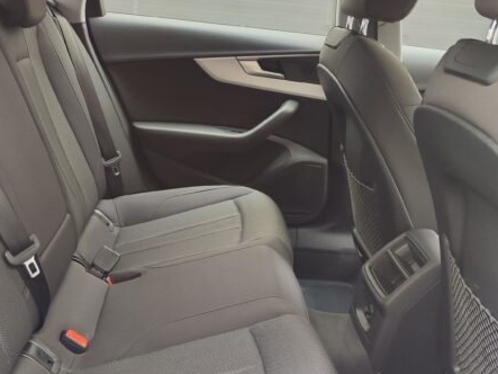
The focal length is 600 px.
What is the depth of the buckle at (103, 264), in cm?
150.2
